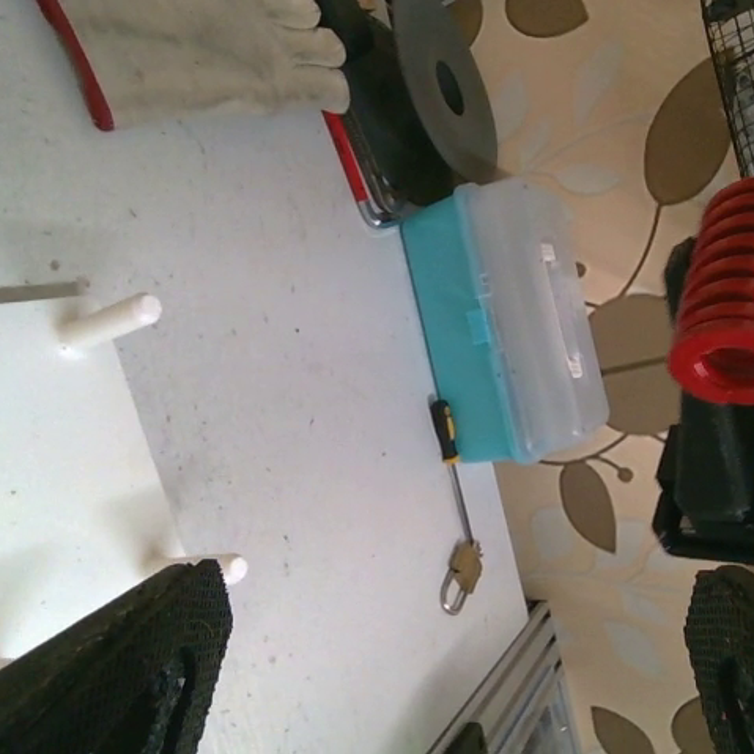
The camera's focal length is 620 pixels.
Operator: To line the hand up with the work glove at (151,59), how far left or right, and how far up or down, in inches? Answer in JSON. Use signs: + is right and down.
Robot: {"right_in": -7.3, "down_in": -3.6}
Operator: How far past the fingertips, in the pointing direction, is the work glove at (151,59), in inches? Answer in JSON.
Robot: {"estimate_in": 13.0}
